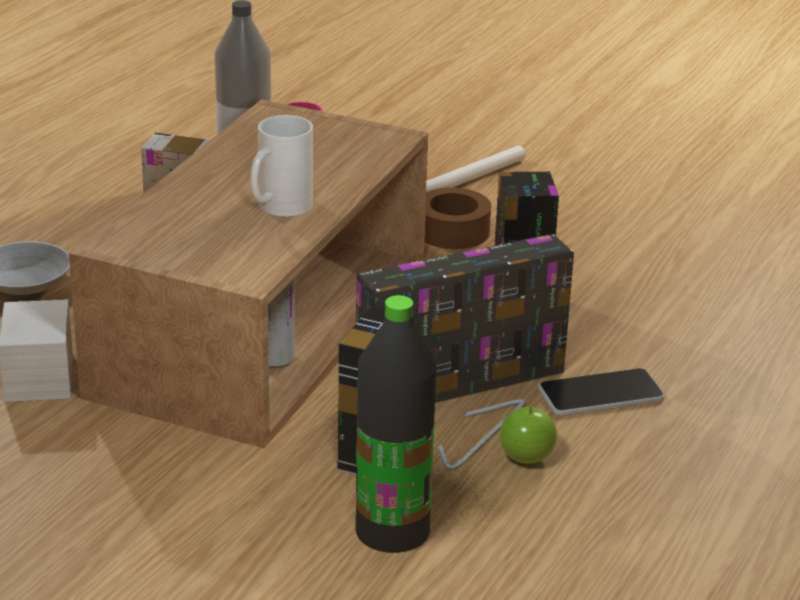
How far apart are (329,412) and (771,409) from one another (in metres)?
0.584

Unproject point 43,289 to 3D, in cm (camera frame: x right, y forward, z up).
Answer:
(-51.1, 249.2, 1.5)

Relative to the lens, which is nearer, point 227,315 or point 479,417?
point 227,315

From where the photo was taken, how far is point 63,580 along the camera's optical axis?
1.962m

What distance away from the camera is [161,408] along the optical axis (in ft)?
7.323

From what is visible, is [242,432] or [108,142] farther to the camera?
[108,142]

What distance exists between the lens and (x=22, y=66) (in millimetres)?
3239

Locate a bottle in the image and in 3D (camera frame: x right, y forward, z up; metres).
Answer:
(395, 434), at (-0.005, 1.936, -0.150)

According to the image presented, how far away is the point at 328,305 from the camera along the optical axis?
2477mm

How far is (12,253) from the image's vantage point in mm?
2574

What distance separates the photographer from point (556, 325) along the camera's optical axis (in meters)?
2.319

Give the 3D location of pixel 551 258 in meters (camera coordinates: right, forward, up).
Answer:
(0.197, 2.260, 0.054)

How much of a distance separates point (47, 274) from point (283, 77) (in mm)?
824

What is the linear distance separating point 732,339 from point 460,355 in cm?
42.9

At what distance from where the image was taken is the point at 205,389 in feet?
7.175

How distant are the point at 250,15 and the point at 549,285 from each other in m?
0.720

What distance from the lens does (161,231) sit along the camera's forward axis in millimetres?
2228
